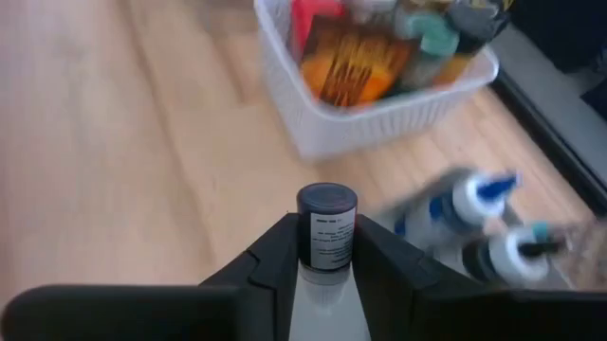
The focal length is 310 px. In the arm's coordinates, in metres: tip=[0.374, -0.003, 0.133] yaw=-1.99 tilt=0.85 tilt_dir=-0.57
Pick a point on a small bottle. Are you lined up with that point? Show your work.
Small bottle: at (326, 223)
Where the gripper would land, going straight down: (330, 224)
Offset right in the picture: about -0.007 m
Offset up in the picture: about -0.006 m
Picture right, in the arm's axes = (cos(yaw), sin(yaw)) = (cos(-1.99), sin(-1.99)) = (-0.407, -0.913)
Picture up, in the arm's axes = (-sin(yaw), cos(yaw)) = (0.913, -0.407)
Move = offset right * picture right + offset up * picture up = -0.007 * (-0.407, -0.913) + (-0.006) * (0.913, -0.407) = (-0.003, 0.009) m
New position = tip + move = (0.374, -0.003) + (-0.003, 0.009) = (0.371, 0.006) m
Length of the move = sqrt((-0.003)^2 + 0.009^2) = 0.009 m
Lined up (within 0.02 m)? 0.009 < 0.02, so yes
